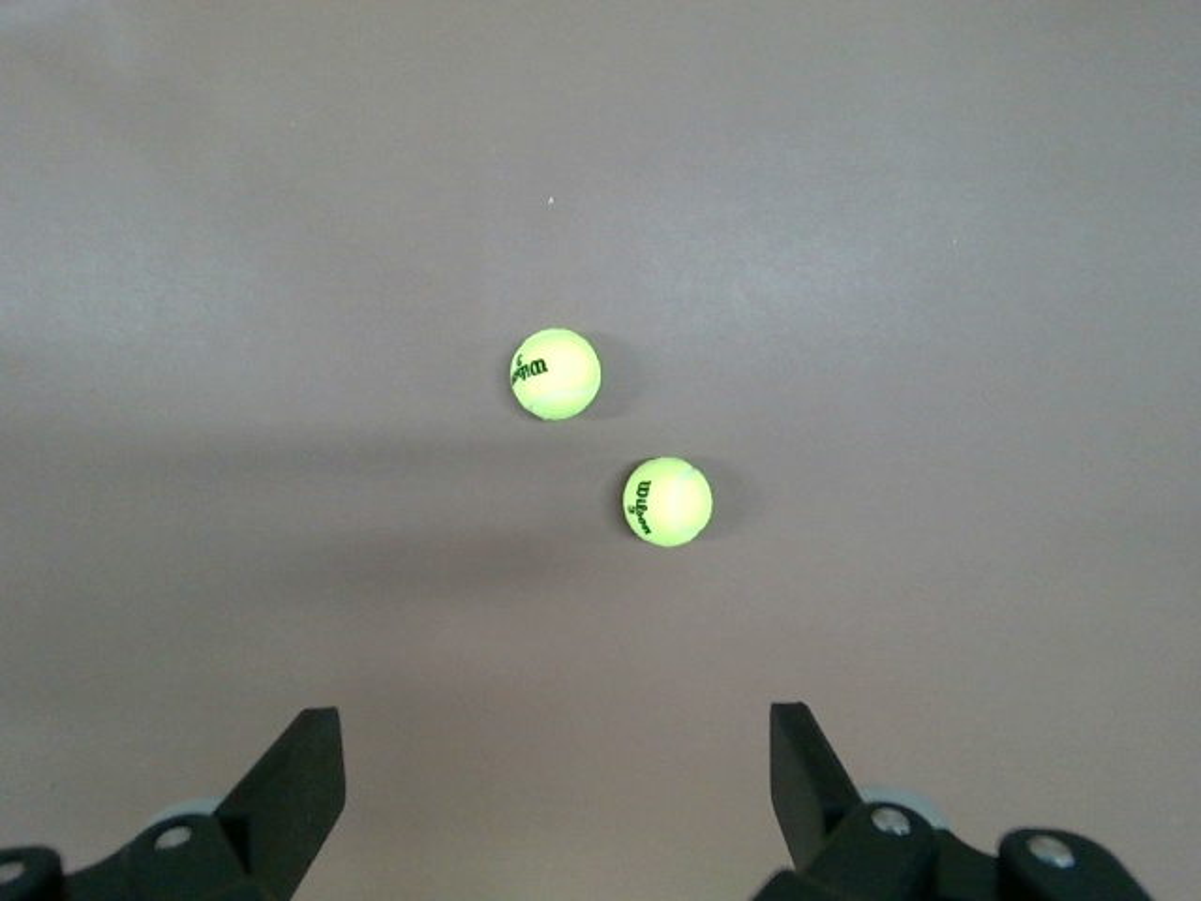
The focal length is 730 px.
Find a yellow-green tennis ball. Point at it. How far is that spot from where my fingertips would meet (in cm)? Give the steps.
Where the fingertips would meet: pixel (556, 718), depth ≈ 16.4 cm
Yellow-green tennis ball: pixel (668, 498), depth ≈ 53.6 cm
Ahead = object depth − fingertip depth = 53.6 − 16.4 = 37.2 cm
Right of the fingertips ≈ 5.8 cm
Down from the fingertips ≈ -2.7 cm
Straight-line distance = √(ahead² + right² + down²) = √(37.2² + 5.8² + (-2.7)²) = 37.7 cm
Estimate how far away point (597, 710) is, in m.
0.63
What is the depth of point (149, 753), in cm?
64.5
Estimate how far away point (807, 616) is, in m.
0.61
